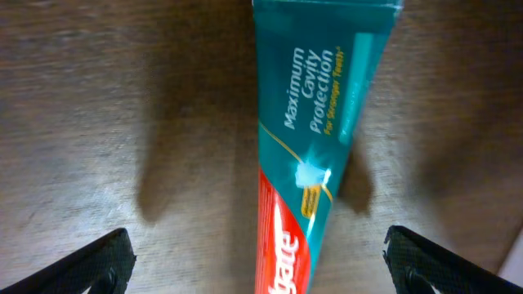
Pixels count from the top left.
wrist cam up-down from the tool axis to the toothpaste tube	Up by 68mm
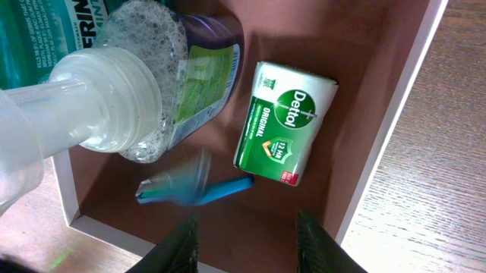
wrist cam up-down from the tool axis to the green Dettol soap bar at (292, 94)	Up by 27mm
